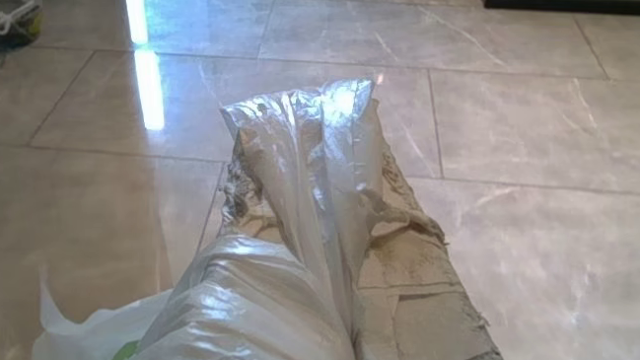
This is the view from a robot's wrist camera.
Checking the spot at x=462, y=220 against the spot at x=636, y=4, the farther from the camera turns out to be the spot at x=636, y=4.
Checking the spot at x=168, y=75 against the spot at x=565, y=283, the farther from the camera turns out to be the spot at x=168, y=75.
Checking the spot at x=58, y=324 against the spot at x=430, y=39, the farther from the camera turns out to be the spot at x=430, y=39.
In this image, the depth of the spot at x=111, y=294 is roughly 96.2 cm.
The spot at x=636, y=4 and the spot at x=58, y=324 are 168.5 cm apart.
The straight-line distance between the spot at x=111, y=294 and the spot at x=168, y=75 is 66.2 cm.
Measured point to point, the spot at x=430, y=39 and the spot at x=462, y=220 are 68.4 cm apart.
